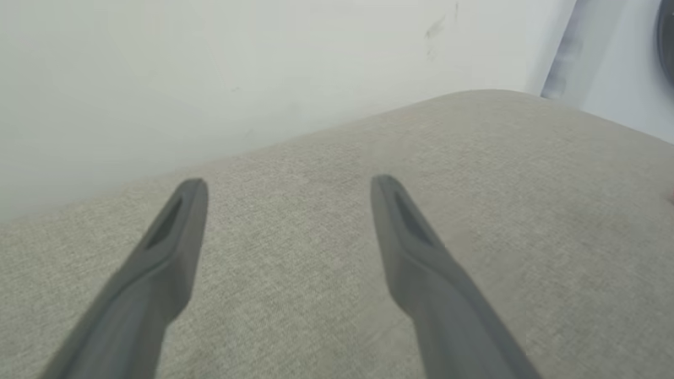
Along the viewing direction, how far away is the white wall at <108, 21>?
=> Seen from the camera, the white wall at <108, 21> lies at a depth of 36.7cm.
Along the viewing direction, how far away is the spot at <55, 302>?
=> Seen from the camera, the spot at <55, 302> lies at a depth of 18.5cm.
Along the viewing direction, how far away is the spot at <328, 187>?
=> Seen from the camera, the spot at <328, 187> lies at a depth of 28.5cm.
Along the viewing direction, how far away is the spot at <273, 230>?
=> Seen from the camera, the spot at <273, 230> lies at a depth of 24.1cm.
Along the viewing direction, how far away is the spot at <370, 0>?
=> Seen from the camera, the spot at <370, 0> lies at a depth of 56.5cm.
Along the viewing direction, how far away is the spot at <258, 36>?
=> Seen from the camera, the spot at <258, 36> lies at a depth of 47.8cm.
